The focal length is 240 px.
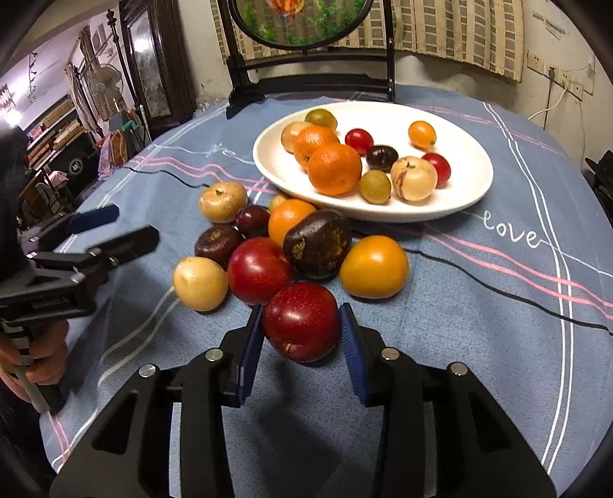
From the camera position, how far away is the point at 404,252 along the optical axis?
126 mm

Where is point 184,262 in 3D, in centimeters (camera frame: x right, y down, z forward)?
(-7.9, 0.8, 14.2)

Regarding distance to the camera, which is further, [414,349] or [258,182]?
[258,182]

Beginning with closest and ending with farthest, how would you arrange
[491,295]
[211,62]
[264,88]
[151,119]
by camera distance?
[491,295], [264,88], [211,62], [151,119]

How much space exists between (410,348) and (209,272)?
13.1 centimetres

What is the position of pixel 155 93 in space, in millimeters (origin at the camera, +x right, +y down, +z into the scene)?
(-1036, -1095, 1128)

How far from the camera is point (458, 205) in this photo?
0.136 meters

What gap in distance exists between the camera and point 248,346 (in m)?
0.083

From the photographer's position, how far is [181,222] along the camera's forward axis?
0.222 m

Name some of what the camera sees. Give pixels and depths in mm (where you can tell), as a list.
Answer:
- red plum (301, 321): 100 mm
- orange (287, 220): 154 mm
- white oval bowl (471, 191)
- yellow-orange fruit (373, 267): 124 mm
- pale yellow fruit (199, 283): 137 mm
- dark purple fruit (317, 245): 133 mm

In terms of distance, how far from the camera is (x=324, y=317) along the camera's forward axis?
0.104m

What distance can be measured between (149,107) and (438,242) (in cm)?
199.3

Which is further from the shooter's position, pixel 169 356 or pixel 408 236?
pixel 408 236

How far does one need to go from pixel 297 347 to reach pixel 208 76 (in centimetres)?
168.5

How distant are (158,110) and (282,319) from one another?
1.861 metres

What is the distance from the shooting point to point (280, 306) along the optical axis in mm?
105

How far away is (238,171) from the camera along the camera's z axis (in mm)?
270

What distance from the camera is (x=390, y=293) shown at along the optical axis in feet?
0.417
